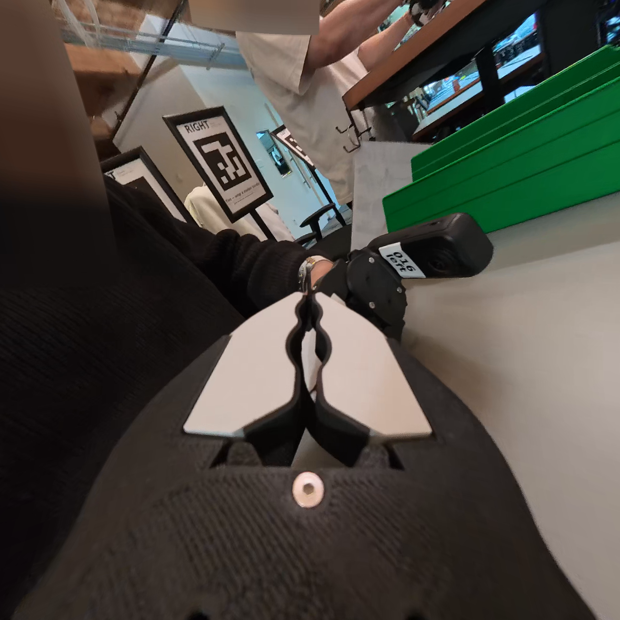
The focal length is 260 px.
distance from camera to the surface at [261, 136]?
A: 4.318 meters
B: 6.367 meters
Answer: A
camera to the surface at [610, 115] distance pls
A: 0.399 meters
B: 0.221 meters
Answer: B
What is the distance between the camera and the surface at [292, 600]?
A: 0.072 meters
B: 0.038 meters
Answer: B
